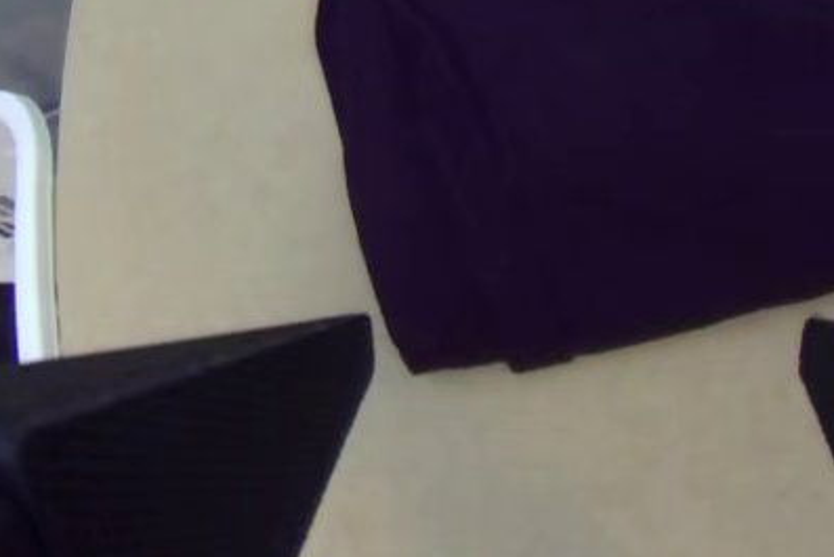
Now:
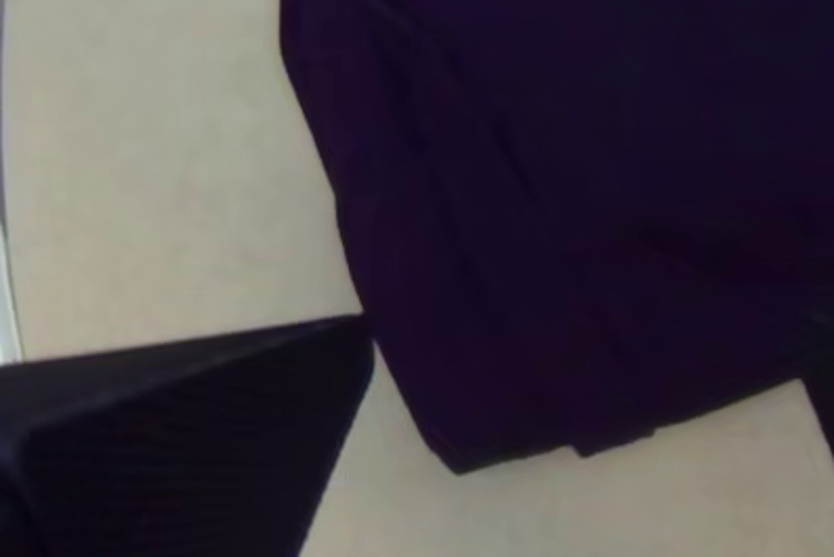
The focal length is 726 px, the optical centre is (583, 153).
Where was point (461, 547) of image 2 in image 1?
[404, 443]
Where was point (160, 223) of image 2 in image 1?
[196, 159]
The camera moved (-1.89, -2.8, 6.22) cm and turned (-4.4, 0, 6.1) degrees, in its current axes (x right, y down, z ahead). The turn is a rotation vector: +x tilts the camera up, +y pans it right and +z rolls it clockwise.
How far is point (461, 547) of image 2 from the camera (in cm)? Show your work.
Match in image 1: (404, 443)
Lens distortion: too large to triangulate
Estimated depth ≈ 20.9 cm
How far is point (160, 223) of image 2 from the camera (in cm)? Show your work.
Match in image 1: (196, 159)
Lens distortion: too large to triangulate
Estimated depth ≈ 24.1 cm
